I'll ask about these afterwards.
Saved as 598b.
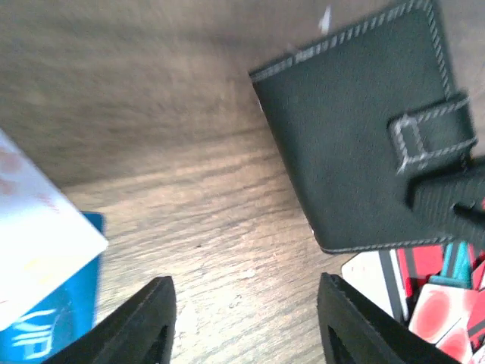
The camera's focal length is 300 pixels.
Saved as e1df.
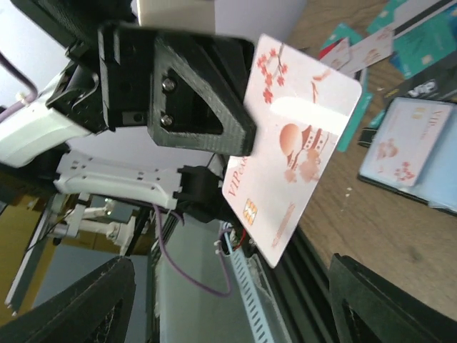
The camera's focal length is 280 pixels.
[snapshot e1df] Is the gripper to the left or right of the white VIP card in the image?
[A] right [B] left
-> [B]
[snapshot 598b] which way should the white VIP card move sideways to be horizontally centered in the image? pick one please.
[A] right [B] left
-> [A]
